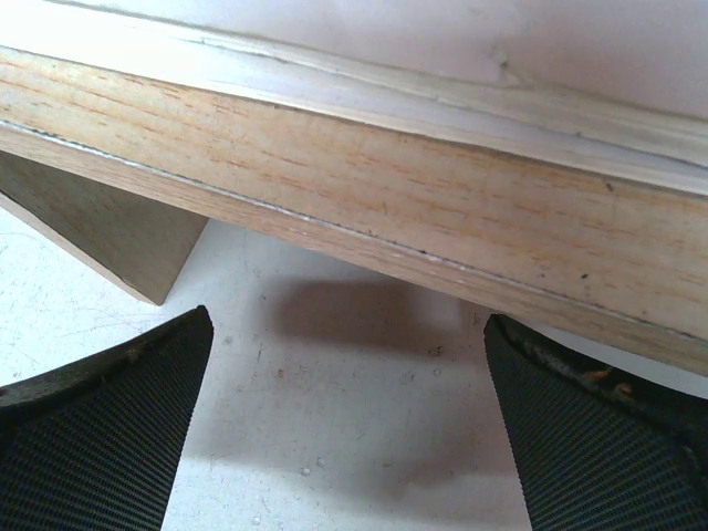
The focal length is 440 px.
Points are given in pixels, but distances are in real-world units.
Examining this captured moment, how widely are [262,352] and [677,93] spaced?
0.155 m

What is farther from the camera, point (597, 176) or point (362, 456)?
point (362, 456)

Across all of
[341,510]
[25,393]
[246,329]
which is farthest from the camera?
[246,329]

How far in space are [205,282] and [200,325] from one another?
5.2cm

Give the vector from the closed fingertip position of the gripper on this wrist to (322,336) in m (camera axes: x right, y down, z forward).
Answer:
(-0.011, 0.010, 0.029)

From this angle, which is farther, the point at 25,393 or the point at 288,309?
the point at 288,309

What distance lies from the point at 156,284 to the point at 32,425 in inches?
4.46

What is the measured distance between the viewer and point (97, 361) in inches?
3.80

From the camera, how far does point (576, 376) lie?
0.092 meters

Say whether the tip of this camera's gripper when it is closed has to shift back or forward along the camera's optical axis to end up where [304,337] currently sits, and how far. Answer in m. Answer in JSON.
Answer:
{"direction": "forward", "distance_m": 0.029}

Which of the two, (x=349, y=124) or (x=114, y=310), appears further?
(x=114, y=310)

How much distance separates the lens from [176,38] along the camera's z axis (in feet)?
0.201

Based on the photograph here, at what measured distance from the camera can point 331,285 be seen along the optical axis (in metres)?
0.187

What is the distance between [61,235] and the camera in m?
0.121

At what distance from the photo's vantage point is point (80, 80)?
6.8cm

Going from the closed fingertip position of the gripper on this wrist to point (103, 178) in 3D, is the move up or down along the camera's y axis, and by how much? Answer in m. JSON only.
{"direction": "up", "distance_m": 0.032}

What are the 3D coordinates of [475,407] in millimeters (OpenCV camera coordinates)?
(47, 53, 168)

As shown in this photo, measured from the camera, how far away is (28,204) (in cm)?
10.8

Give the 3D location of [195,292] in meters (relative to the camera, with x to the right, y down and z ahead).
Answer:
(-0.067, 0.009, 0.186)

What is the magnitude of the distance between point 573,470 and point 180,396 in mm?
101

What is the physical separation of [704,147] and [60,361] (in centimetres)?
20.8

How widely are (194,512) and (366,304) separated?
0.099 metres

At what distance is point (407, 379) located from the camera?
172mm

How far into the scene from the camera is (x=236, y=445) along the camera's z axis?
163mm

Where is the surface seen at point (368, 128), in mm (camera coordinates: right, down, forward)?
(2, -20, 62)

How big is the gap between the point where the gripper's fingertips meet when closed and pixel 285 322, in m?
0.041

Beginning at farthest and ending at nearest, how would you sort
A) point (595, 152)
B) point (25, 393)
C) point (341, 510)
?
point (341, 510) → point (25, 393) → point (595, 152)
